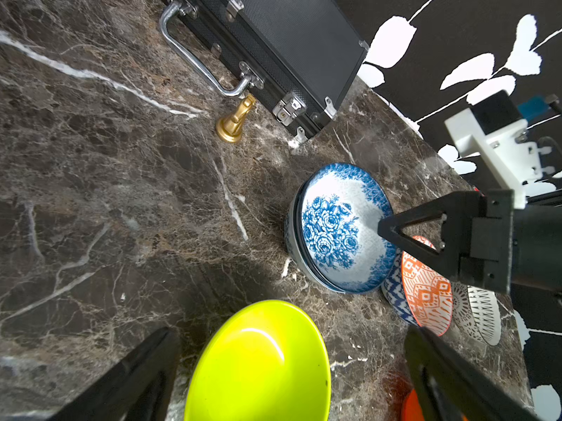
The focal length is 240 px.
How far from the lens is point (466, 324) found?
1.133 feet

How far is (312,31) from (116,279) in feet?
1.085

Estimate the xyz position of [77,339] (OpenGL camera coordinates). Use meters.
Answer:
(-0.132, -0.079, -0.163)

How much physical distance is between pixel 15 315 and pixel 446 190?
2.301 feet

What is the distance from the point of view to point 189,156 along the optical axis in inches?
9.25

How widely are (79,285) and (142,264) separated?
0.038 metres

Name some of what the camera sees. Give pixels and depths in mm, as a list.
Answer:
- lime bowl (252,364): 206 mm

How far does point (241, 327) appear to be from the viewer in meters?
0.203

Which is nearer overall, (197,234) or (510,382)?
(197,234)

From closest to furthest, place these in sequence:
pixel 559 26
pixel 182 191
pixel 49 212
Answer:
pixel 49 212
pixel 182 191
pixel 559 26

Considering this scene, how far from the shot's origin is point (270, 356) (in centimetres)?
21.4

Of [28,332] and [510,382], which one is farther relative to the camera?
[510,382]

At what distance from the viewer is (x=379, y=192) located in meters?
0.255

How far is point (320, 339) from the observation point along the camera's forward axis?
7.88 inches

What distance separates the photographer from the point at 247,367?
20.4cm

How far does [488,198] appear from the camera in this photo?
0.155m

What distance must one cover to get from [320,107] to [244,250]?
17.1cm

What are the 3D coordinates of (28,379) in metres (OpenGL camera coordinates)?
(-0.148, -0.093, -0.148)
